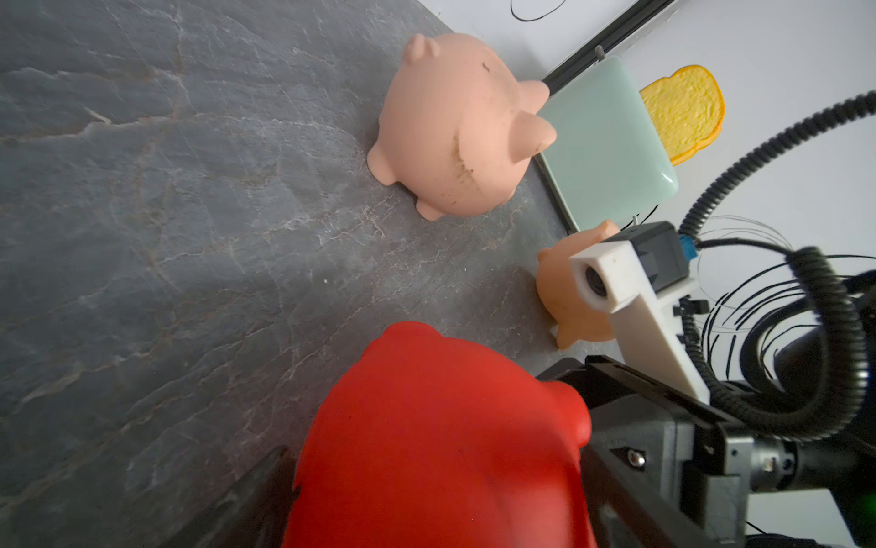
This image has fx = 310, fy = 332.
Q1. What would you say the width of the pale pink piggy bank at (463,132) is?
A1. ~4.1 inches.

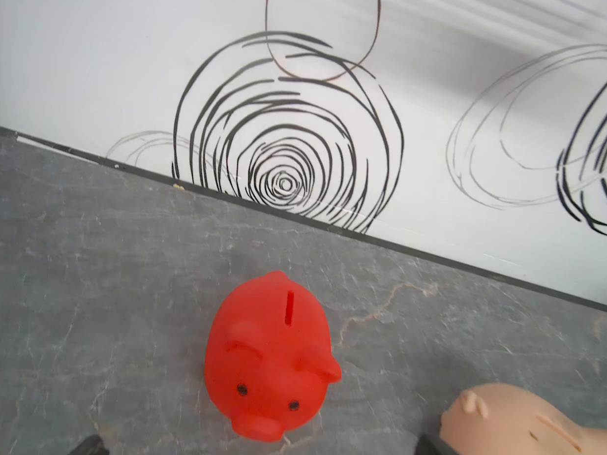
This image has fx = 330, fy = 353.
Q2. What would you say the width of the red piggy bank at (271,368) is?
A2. ~4.1 inches.

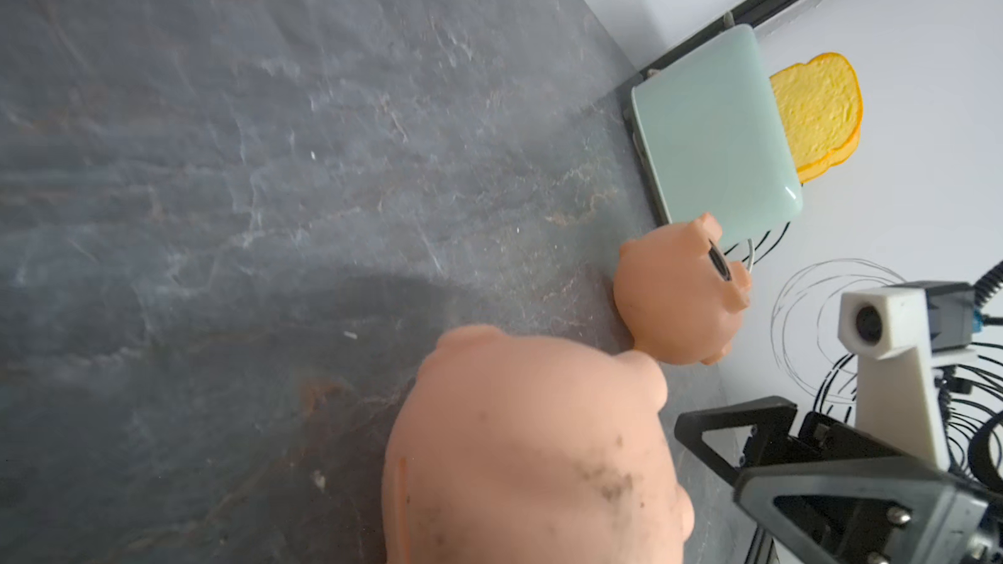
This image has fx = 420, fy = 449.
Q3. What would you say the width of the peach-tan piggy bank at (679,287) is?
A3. ~4.5 inches.

